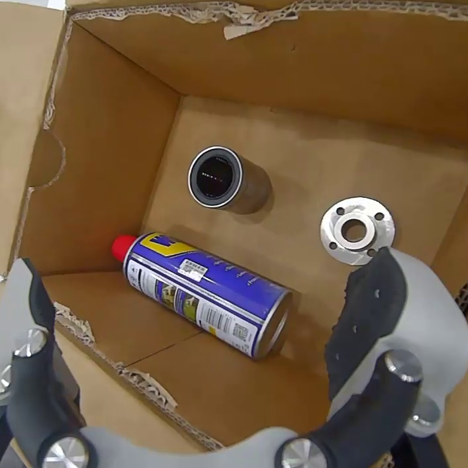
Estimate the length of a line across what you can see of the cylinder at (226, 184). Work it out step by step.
True size ~ 4.6 cm
Opposite edges: (213, 208), (243, 158)
Apparent size = sqrt((243 - 213)**2 + (208 - 158)**2) = 58 px
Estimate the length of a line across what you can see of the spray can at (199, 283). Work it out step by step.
True size ~ 6.2 cm
Opposite edges: (185, 317), (213, 255)
Apparent size = sqrt((213 - 185)**2 + (317 - 255)**2) = 68 px
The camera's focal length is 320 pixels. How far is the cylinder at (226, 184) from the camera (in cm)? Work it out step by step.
Depth = focal length * true size / apparent size = 320 * 4.6 / 58 = 25.4 cm
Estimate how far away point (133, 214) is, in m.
0.373
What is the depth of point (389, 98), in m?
0.199
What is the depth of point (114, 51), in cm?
27.4
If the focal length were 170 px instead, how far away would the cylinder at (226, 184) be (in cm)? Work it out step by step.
Depth = focal length * true size / apparent size = 170 * 4.6 / 58 = 13.5 cm
